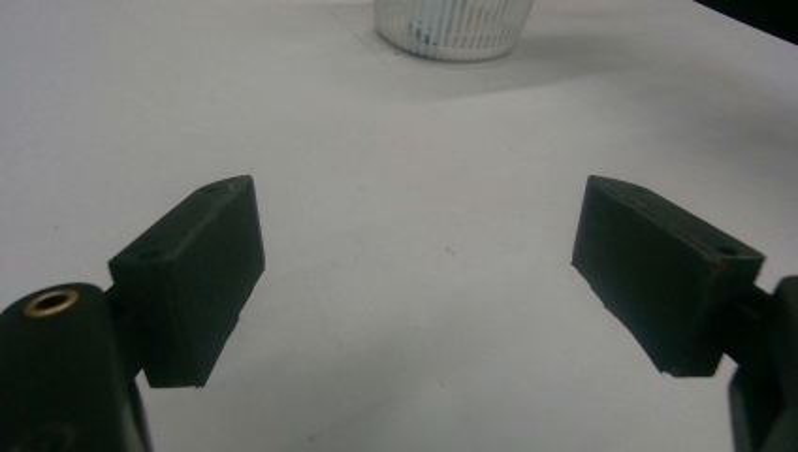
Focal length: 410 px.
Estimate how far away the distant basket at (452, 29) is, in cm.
32.9
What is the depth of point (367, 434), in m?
0.128
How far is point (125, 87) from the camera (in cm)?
23.5
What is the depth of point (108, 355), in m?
0.055
